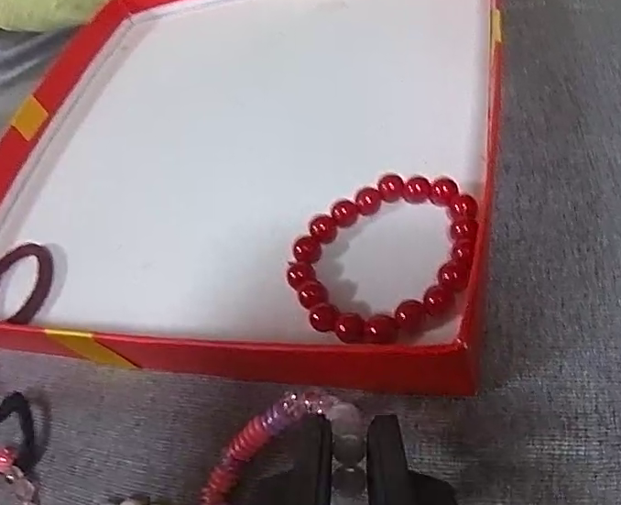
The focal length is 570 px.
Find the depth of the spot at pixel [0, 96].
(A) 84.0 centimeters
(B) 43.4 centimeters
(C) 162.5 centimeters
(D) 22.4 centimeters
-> B
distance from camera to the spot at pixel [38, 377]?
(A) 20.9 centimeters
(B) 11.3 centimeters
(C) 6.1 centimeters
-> A
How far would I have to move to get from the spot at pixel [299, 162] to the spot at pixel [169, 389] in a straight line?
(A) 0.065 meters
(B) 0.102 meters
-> B
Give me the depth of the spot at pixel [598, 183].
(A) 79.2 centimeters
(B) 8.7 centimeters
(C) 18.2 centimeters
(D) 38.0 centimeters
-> C
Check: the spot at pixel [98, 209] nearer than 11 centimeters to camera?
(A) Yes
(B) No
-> B
